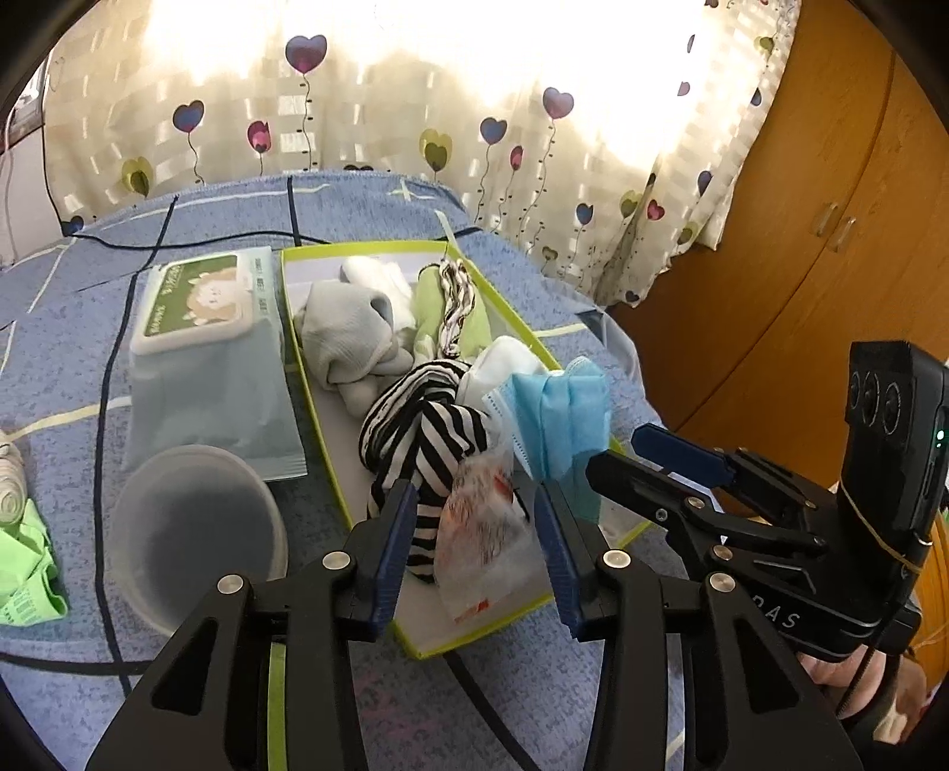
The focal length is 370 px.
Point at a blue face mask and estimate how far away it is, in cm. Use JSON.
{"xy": [558, 413], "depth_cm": 14.7}
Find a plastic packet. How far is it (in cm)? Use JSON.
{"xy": [486, 550], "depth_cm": 13.5}
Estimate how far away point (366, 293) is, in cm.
20.1
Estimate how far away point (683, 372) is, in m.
0.866
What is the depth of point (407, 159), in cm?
49.3
